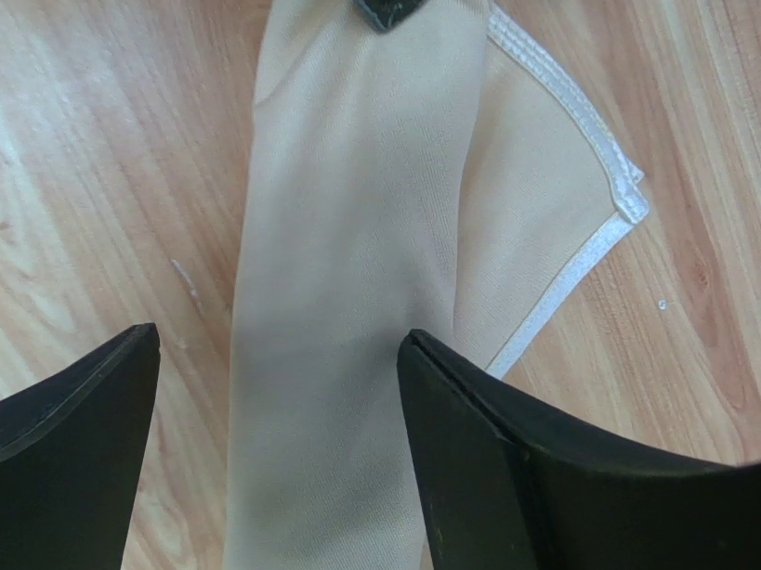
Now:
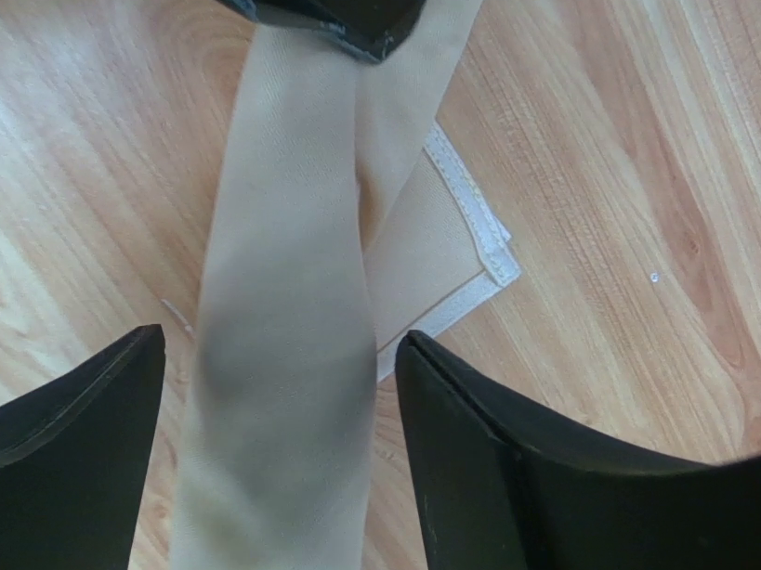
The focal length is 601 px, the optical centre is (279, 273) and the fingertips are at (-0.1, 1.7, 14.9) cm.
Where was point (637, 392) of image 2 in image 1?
[637, 422]
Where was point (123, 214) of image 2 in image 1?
[145, 168]
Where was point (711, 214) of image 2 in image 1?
[722, 248]
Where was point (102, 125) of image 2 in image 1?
[139, 77]
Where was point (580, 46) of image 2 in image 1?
[607, 64]
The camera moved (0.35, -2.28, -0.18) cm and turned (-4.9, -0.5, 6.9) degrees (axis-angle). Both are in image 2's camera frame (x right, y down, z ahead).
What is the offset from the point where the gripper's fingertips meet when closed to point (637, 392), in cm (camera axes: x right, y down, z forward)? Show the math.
Same point in image 1: (637, 422)
Lens distortion: small
With the camera's turn undone = (637, 422) rotated by (4.9, 0.5, -6.9) degrees = (651, 326)
Disparity in y = 326 - 392 = -66 px
Pixels from centre = 326 - 273 = 53 px
Depth = (focal length * move down - pixels from centre * move ahead) / disparity = (601 * (-2.28) - 53 * (-0.18)) / (-66) = (-1370.28 - (-9.54)) / (-66) = -1360.74 / (-66) = 20.6 cm
Right of the camera = (x - centre x) * depth / focal length = (637 - 279) * 20.6 / 601 = 12.3 cm
Down from the camera = (y - centre y) * depth / focal length = (392 - 273) * 20.6 / 601 = 4.1 cm
From the fingertips = (right, down, depth) - fingertips = (12.3, 4.1, 20.6) - (-0.1, 1.7, 14.9) = (12.4, 2.4, 5.7) cm
If I closed now, would that point be between the fingertips? no
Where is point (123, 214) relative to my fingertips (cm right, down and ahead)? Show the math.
Same point in image 1: (145, 168)
Lens distortion: small
With the camera's turn undone = (145, 168) rotated by (4.9, 0.5, -6.9) degrees = (133, 131)
Disparity in y = 131 - 214 = -83 px
Pixels from centre = 131 - 273 = -142 px
Depth = (focal length * move down - pixels from centre * move ahead) / disparity = (601 * (-2.28) - (-142) * (-0.18)) / (-83) = (-1370.28 - 25.56) / (-83) = -1395.84 / (-83) = 16.8 cm
Right of the camera = (x - centre x) * depth / focal length = (123 - 279) * 16.8 / 601 = -4.4 cm
Down from the camera = (y - centre y) * depth / focal length = (214 - 273) * 16.8 / 601 = -1.6 cm
From the fingertips = (right, down, depth) - fingertips = (-4.4, -1.6, 16.8) - (-0.1, 1.7, 14.9) = (-4.3, -3.3, 1.9) cm
If I closed now, would that point be between the fingertips? no
